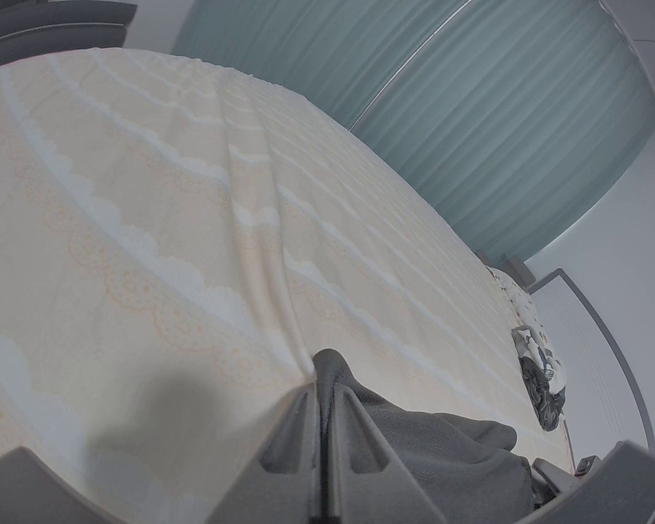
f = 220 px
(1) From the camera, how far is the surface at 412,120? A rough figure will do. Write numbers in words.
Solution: One thousand one hundred eighty-four millimetres
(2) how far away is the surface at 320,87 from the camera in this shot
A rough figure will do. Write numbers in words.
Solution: One thousand one hundred eighty-two millimetres
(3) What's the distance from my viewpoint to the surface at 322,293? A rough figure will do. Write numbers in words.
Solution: One hundred forty-six millimetres
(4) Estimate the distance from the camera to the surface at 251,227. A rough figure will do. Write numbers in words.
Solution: One hundred thirty-seven millimetres
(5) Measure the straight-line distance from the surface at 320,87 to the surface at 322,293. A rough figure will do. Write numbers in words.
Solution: One thousand five hundred forty millimetres
